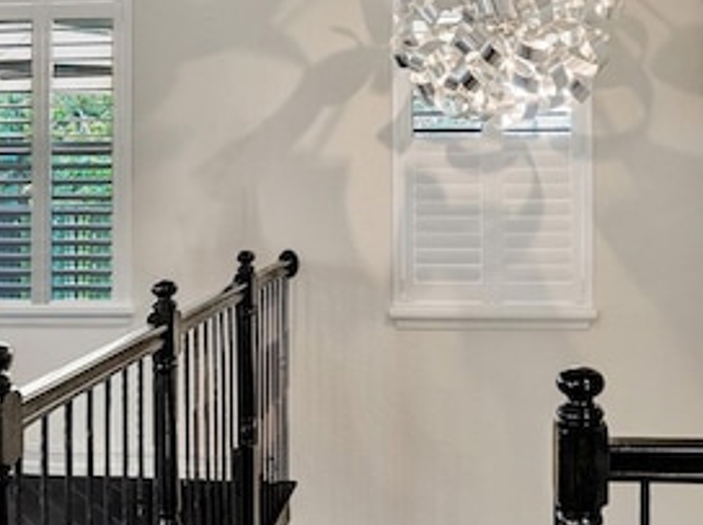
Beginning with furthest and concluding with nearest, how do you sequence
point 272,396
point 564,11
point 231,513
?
point 272,396 → point 231,513 → point 564,11

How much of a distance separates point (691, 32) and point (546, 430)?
6.53 feet

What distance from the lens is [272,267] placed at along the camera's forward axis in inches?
149

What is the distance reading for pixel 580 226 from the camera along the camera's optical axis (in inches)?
159

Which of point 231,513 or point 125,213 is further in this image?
point 125,213

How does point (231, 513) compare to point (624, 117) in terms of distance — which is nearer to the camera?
point (231, 513)

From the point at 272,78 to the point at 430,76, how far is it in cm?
154

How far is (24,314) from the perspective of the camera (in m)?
4.30

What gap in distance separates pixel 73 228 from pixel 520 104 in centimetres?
255

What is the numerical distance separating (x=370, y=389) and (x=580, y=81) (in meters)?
1.99

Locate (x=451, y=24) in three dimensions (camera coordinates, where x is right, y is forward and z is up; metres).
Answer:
(0.30, 2.50, 0.73)

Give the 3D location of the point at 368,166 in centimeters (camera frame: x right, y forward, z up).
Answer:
(8, 407, 47)

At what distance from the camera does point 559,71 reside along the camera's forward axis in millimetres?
2560

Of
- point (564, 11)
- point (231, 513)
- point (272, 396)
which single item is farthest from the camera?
point (272, 396)

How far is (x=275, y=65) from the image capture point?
4.07m

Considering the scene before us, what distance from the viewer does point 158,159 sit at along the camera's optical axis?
165 inches

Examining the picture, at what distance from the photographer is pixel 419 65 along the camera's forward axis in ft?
8.90

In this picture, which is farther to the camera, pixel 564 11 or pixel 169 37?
pixel 169 37

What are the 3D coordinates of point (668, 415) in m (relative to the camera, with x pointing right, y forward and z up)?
(1.48, 4.08, -0.69)

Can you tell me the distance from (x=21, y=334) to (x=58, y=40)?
4.93ft

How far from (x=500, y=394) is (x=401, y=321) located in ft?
1.90

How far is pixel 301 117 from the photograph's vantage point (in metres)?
4.08

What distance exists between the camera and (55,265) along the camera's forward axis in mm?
4292
